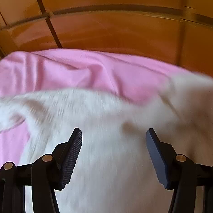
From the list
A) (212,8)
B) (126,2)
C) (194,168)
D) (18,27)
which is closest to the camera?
(194,168)

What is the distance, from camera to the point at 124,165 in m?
0.188

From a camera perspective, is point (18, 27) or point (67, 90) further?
point (18, 27)

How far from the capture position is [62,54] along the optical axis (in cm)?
40.6

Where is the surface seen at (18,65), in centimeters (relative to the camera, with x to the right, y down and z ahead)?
(-35.1, -15.4, 46.1)

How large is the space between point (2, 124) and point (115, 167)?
0.349 meters

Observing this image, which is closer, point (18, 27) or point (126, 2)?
point (126, 2)

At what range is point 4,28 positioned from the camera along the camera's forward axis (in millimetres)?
526

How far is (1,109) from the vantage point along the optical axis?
0.357 m

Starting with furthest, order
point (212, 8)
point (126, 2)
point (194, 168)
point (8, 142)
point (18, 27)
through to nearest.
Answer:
point (18, 27), point (8, 142), point (126, 2), point (212, 8), point (194, 168)

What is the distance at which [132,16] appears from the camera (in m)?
0.243

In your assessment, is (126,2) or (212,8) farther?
(126,2)

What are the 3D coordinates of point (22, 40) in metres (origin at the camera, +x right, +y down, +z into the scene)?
(-0.416, -0.312, 0.543)

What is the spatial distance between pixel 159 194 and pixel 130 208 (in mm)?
46

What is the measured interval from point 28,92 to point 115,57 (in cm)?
26.1

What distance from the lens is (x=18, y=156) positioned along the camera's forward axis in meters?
0.270

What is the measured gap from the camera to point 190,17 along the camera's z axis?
6.96 inches

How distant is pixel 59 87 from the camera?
1.117ft

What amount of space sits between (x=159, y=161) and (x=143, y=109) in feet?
0.611

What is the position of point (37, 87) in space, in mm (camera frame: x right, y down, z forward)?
(-199, -52, 365)

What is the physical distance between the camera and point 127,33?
290 mm

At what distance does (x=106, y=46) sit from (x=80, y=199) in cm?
35.9

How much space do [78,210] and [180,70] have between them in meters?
0.339
